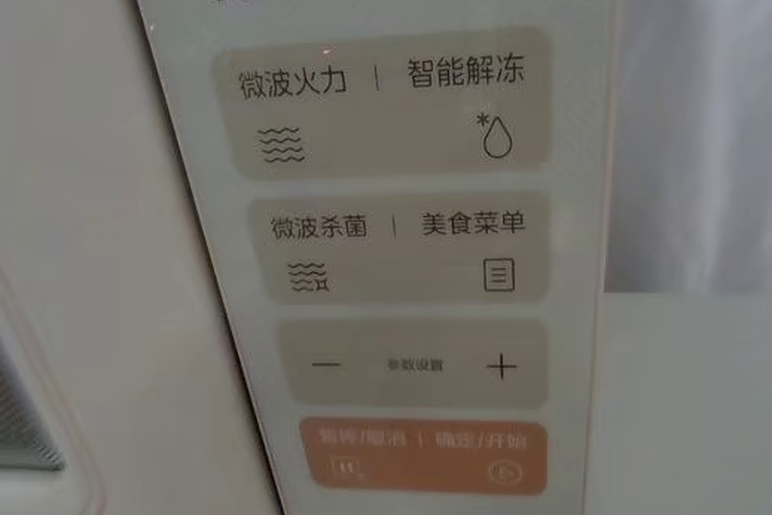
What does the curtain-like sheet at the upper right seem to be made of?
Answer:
Shiny fabric or plastic
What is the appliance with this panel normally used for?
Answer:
It is used for heating, cooking and defrosting food.
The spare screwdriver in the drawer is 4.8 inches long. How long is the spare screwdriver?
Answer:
The spare screwdriver is 4.8 inches long.
depth from camera for the orange key located at x=421, y=457
(in centimeters) A rough figure will do. Format: JSON
Answer:
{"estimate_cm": 14}
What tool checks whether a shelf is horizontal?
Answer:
A spirit level
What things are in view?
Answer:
Microwave control panel, touch buttons, door edge, pale surface
